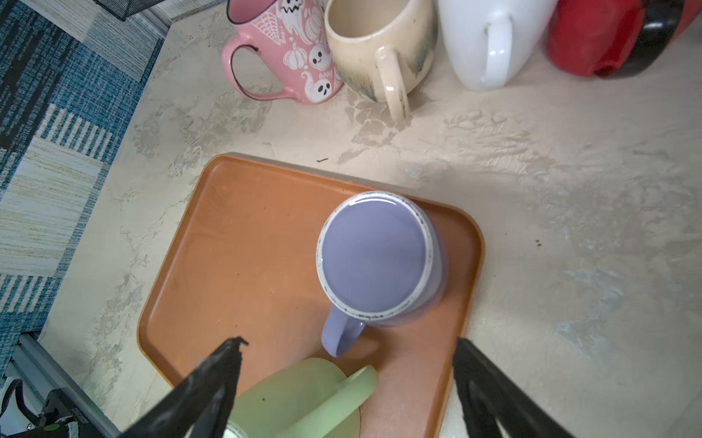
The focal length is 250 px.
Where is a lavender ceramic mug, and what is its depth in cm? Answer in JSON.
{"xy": [381, 257], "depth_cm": 14.7}
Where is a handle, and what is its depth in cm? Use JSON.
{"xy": [386, 55], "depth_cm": 19.7}
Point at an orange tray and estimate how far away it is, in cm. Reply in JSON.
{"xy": [237, 283], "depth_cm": 29.7}
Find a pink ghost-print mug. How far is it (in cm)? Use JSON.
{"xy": [279, 28], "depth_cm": 22.8}
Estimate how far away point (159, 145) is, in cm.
47.1
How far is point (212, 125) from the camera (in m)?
0.414
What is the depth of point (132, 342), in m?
0.354
